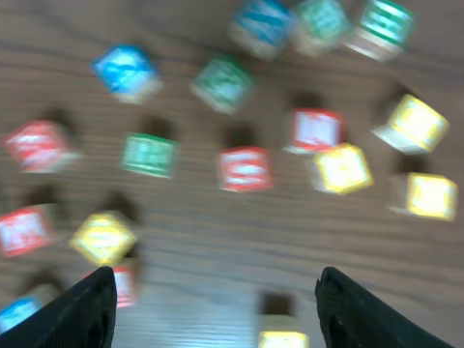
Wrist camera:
Prompt: Does nudging the yellow cube seen at (102, 240) on its right side, as the camera sees it, move it closer or farther, relative to the blue-lettered cube seen at (264, 20)?
Response: farther

Prompt: To slide the blue-lettered cube seen at (264, 20) horizontally in the image until it touches the yellow cube seen at (102, 240), which way does the blue-lettered cube seen at (264, 20) move, right or left?
Response: left

Prompt: If objects in the photo were listed from top to bottom, which of the blue-lettered cube seen at (264, 20) or the yellow cube seen at (102, 240) would come earlier?
Response: the blue-lettered cube

Prompt: After turning the picture upside down, would the yellow cube seen at (102, 240) end up nearer the bottom edge than the blue-lettered cube seen at (264, 20)?
Response: no

